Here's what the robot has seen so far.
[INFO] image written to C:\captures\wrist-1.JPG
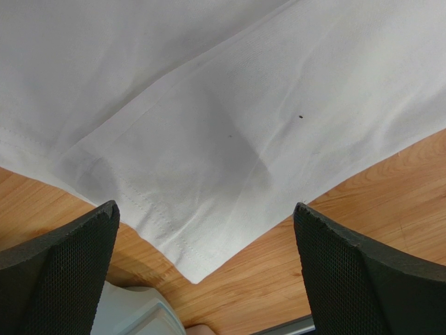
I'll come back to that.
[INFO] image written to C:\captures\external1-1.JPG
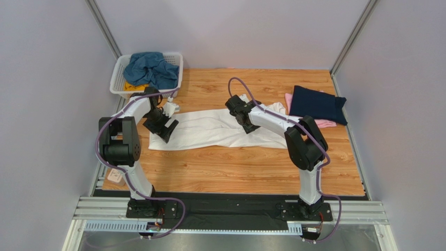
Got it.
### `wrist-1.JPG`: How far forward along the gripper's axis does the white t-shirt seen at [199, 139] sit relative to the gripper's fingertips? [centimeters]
3.0 cm

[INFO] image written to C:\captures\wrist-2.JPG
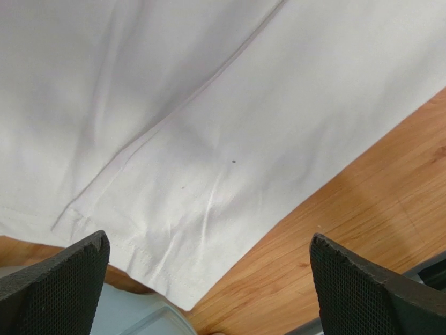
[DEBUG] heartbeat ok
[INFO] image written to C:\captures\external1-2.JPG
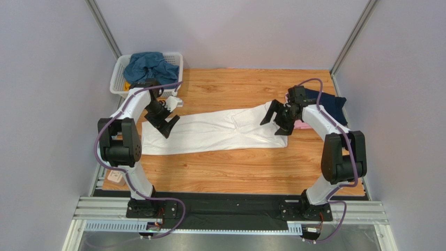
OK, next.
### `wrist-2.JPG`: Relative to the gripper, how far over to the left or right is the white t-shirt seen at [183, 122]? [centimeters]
Left by 1.4 cm

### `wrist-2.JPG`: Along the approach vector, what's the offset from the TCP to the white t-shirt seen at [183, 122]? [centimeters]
7.1 cm

